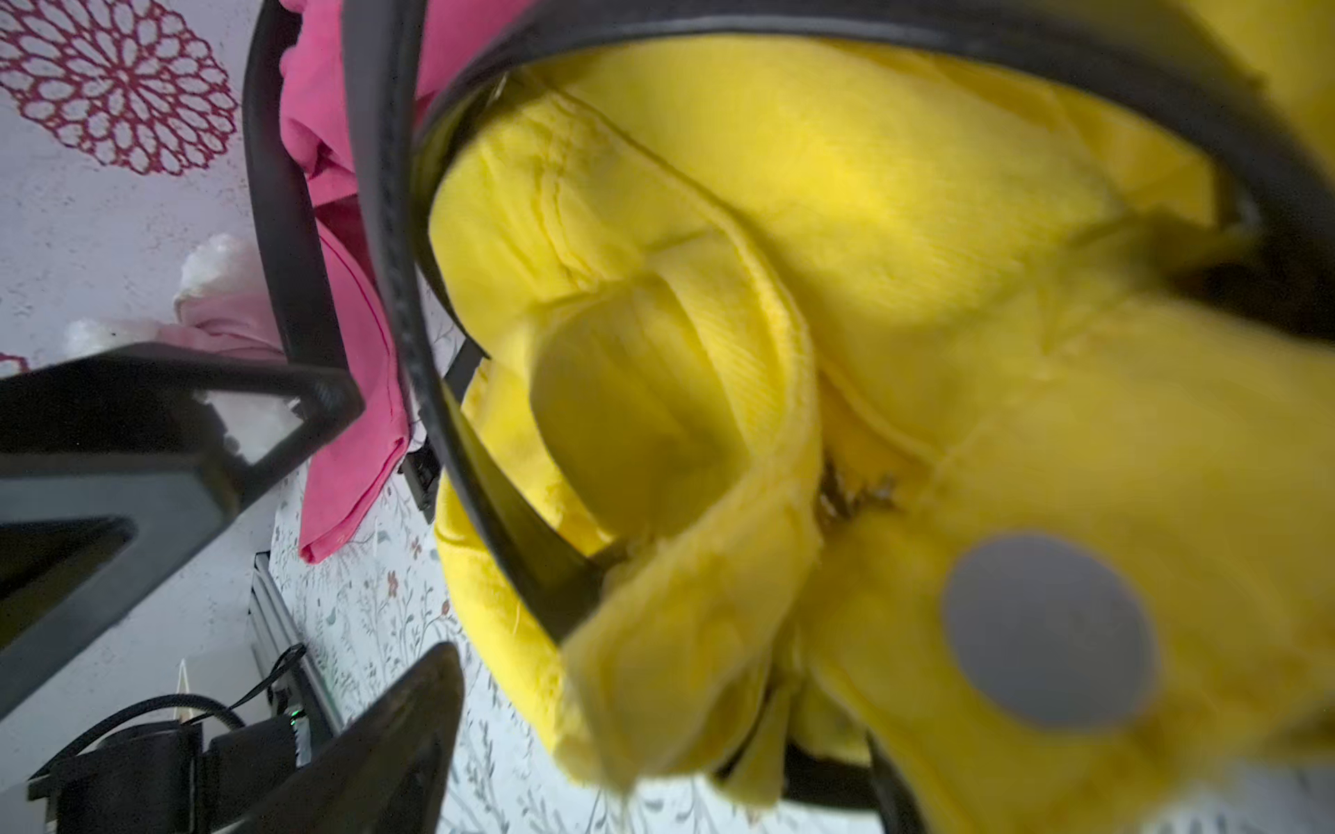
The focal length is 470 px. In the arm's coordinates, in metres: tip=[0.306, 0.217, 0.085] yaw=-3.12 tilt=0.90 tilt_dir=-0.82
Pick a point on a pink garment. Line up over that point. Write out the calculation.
Pink garment: pixel (354, 464)
Going straight down, the gripper lands at: (807, 610)
Gap right in the image ~ -0.382 m
Gap up in the image ~ 0.050 m
Image right, in the arm's axes = (cos(yaw), sin(yaw)) = (cos(-3.12), sin(-3.12)) = (-1.000, -0.022)
Image up, in the arm's axes = (-sin(yaw), cos(yaw)) = (0.022, -1.000)
Move = gap right * image right + gap up * image up = -0.382 * (-1.000, -0.022) + 0.050 * (0.022, -1.000) = (0.383, -0.042) m
Target = tip + move = (0.306, 0.217) + (0.383, -0.042) = (0.689, 0.175) m
Distance to move = sqrt(0.383**2 + (-0.042)**2) = 0.385 m
Already lined up (within 0.02 m)? 0.385 >= 0.02, so no
